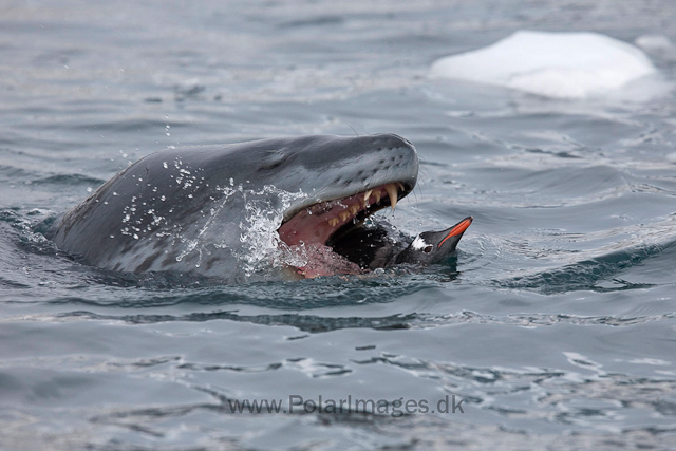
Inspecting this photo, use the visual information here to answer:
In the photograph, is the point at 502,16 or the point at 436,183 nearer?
the point at 436,183

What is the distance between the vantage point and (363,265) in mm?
11258

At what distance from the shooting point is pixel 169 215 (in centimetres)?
1025

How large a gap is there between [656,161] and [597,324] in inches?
325

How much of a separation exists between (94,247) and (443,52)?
18.5m

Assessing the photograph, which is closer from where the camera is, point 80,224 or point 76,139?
point 80,224

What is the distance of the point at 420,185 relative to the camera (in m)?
17.0

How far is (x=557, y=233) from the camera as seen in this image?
45.0ft

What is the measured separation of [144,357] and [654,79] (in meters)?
16.7

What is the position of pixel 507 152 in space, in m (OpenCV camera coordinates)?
(1.76, -0.76, 19.03)

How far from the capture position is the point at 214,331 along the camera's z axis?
30.6ft

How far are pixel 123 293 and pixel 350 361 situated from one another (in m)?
1.92

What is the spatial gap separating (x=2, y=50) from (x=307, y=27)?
6473 mm

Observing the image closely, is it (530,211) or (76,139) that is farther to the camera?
(76,139)

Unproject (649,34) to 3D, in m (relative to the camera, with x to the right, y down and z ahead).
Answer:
(5.00, -3.07, 29.44)

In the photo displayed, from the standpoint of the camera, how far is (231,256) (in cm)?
1003

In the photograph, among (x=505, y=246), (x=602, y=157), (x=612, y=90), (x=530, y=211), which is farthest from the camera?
(x=612, y=90)

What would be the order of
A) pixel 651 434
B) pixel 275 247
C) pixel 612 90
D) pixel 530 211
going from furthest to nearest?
pixel 612 90, pixel 530 211, pixel 275 247, pixel 651 434

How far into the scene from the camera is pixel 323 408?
770 centimetres

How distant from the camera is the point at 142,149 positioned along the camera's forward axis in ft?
62.8

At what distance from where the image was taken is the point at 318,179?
32.9ft

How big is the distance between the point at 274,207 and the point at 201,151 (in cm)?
107

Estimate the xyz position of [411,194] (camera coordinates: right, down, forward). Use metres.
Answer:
(0.65, -0.27, 16.34)
